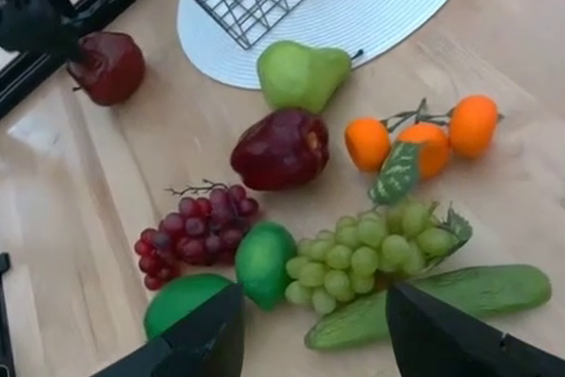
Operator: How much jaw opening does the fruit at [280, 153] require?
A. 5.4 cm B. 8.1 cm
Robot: B
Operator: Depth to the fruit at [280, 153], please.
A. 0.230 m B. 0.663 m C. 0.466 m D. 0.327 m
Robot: D
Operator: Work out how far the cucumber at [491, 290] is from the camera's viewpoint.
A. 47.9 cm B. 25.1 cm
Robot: B
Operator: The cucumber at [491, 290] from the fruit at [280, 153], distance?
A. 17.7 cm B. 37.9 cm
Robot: A
